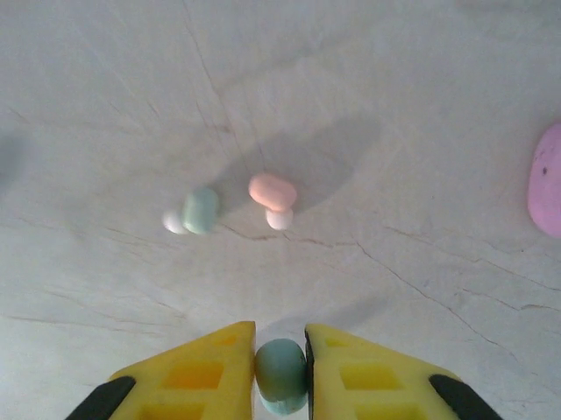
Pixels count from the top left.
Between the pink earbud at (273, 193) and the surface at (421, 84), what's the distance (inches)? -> ~3.3 in.
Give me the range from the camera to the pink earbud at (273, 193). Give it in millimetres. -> ~151 mm.
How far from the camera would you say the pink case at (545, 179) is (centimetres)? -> ~14.9 cm.
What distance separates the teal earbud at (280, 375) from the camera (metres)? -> ~0.083 m.
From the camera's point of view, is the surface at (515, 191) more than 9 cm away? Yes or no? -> Yes.
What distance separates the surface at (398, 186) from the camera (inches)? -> ~6.4 in.
